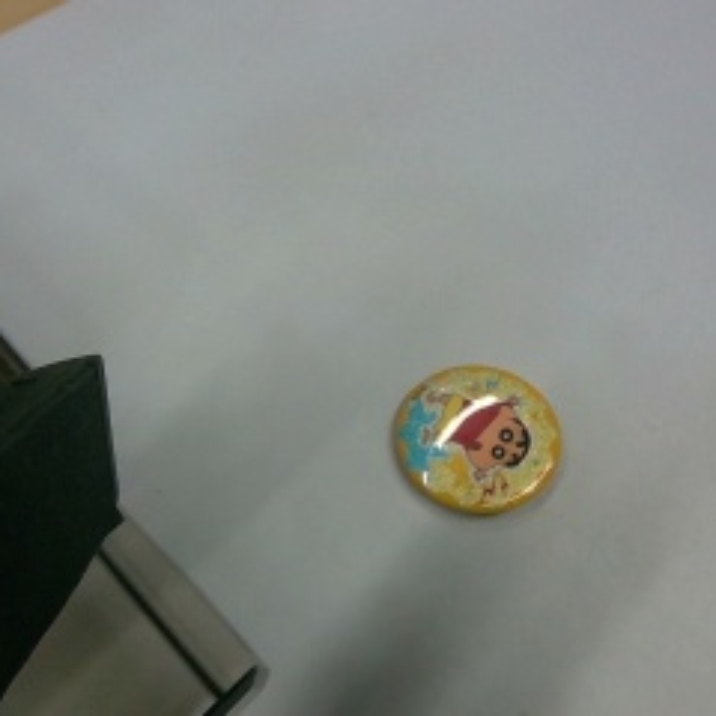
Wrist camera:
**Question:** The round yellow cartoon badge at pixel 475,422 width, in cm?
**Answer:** 4.4 cm

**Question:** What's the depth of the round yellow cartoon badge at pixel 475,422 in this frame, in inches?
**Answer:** 6.9 in

